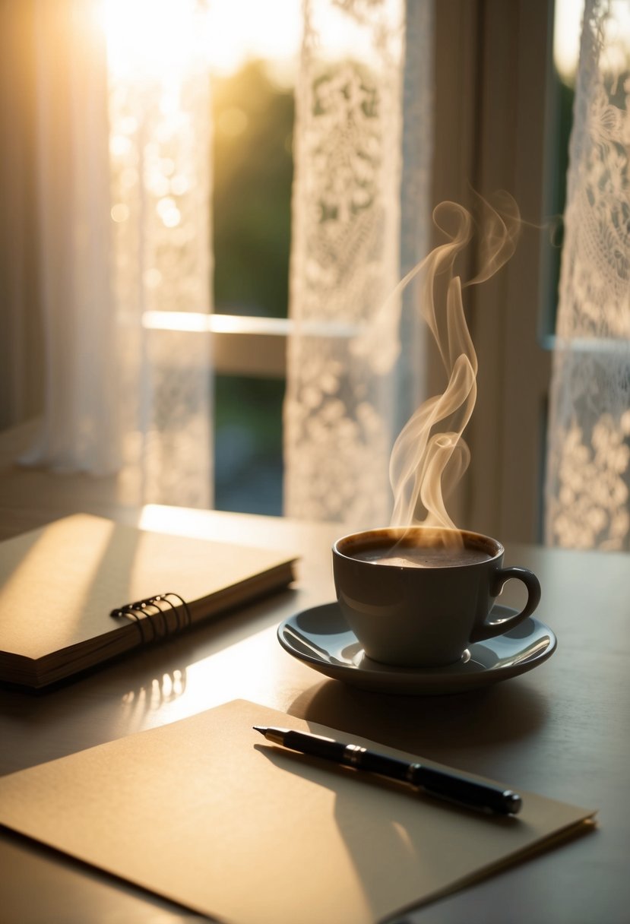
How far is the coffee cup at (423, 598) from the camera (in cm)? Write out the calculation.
Opposite edges: (336, 595), (541, 595)
Real span parallel to the image plane ~ 13.8 cm
Span in the image = 541 - 336 = 205 px
Focal length ~ 1020 px
Depth = focal length * real span / span in the image = 1020 * 13.8 / 205 = 68.7 cm
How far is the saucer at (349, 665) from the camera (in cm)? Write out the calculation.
Opposite edges: (277, 634), (552, 655)
Real span parallel to the image plane ~ 19.5 cm
Span in the image = sqrt((552 - 277)**2 + (655 - 634)**2) = 276 px
Depth = focal length * real span / span in the image = 1020 * 19.5 / 276 = 72.1 cm
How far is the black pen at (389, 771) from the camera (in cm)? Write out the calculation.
Opposite edges: (254, 727), (520, 812)
Real span parallel to the image plane ~ 15.0 cm
Span in the image = sqrt((520 - 254)**2 + (812 - 727)**2) = 279 px
Depth = focal length * real span / span in the image = 1020 * 15.0 / 279 = 54.8 cm
